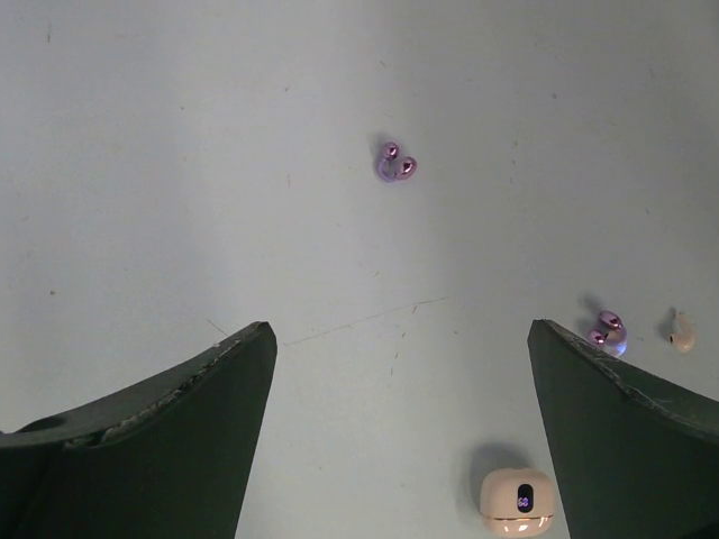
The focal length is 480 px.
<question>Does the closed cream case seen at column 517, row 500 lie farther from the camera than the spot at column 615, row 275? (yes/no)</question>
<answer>No</answer>
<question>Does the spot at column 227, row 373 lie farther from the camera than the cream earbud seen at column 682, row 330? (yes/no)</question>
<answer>No</answer>
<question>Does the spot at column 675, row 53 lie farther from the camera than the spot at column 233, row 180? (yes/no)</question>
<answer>Yes</answer>
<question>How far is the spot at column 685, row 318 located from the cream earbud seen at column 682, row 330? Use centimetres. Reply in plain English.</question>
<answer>That's roughly 1.3 centimetres.</answer>
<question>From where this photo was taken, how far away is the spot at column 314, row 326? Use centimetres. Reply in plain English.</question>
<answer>Maybe 33.6 centimetres.</answer>
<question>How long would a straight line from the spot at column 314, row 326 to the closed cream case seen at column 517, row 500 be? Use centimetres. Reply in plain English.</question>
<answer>That's roughly 18.3 centimetres.</answer>
